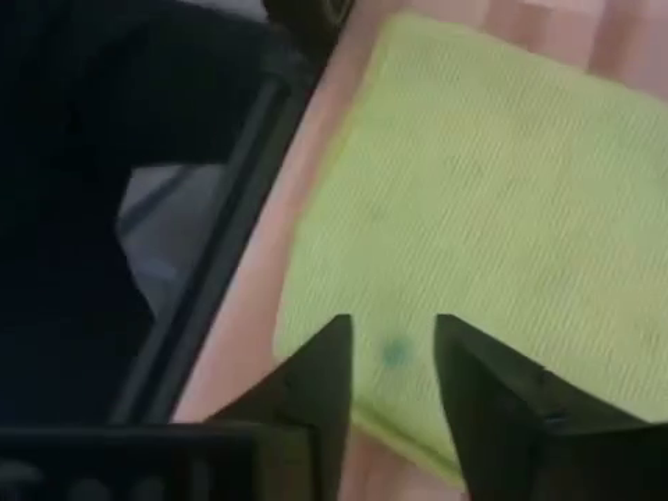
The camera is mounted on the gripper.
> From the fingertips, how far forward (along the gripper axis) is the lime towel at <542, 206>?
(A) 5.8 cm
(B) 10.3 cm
(A) 5.8 cm
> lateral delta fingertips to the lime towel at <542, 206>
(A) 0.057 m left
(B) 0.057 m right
(B) 0.057 m right
